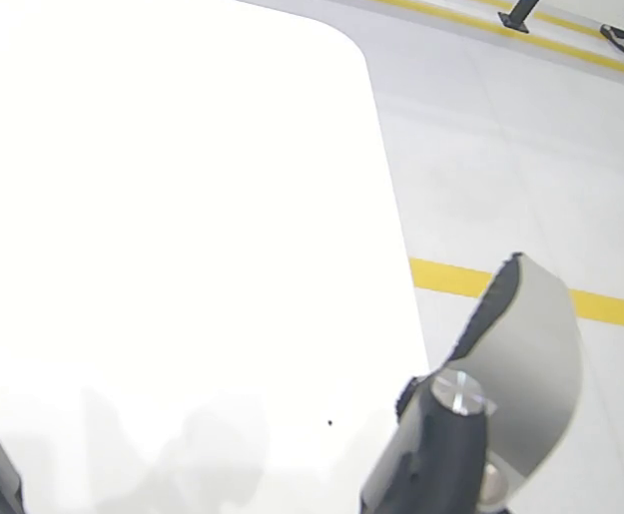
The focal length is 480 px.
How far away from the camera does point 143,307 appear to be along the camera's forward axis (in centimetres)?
22.7

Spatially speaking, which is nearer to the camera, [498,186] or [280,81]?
[280,81]

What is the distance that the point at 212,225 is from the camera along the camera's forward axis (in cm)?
27.0

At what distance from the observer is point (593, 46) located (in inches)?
108.25

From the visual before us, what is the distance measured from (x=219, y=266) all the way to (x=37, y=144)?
0.436 feet

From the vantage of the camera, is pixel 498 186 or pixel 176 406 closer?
pixel 176 406

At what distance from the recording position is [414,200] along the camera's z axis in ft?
5.46

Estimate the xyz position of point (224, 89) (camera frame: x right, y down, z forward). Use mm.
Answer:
(-61, -121, 340)

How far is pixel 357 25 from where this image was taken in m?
2.17

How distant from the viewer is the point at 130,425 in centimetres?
19.4

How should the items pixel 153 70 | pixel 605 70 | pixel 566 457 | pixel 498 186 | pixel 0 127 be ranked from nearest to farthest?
pixel 0 127 → pixel 153 70 → pixel 566 457 → pixel 498 186 → pixel 605 70

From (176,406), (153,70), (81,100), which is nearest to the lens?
(176,406)

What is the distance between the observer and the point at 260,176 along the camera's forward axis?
0.30 m

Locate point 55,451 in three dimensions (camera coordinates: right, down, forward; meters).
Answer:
(-0.102, 0.080, 0.176)

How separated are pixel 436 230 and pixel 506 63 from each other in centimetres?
118.8

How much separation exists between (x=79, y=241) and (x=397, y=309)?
17.9 centimetres

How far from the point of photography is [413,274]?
146.9cm

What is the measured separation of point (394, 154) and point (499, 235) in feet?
1.40

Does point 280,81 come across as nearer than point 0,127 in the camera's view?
No

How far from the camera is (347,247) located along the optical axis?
0.30 meters

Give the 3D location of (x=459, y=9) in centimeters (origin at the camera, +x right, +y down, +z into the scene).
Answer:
(72.2, -122.5, 255.3)

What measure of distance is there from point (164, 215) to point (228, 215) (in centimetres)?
3.8

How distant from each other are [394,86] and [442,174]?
45.8 cm
